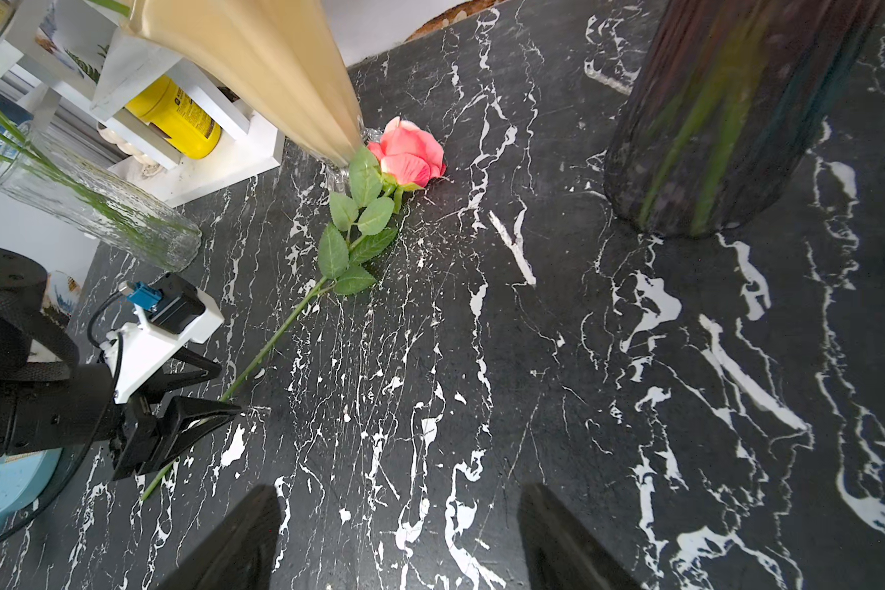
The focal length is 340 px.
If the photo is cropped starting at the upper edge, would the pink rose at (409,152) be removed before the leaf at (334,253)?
yes
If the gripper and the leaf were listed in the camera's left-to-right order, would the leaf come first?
yes
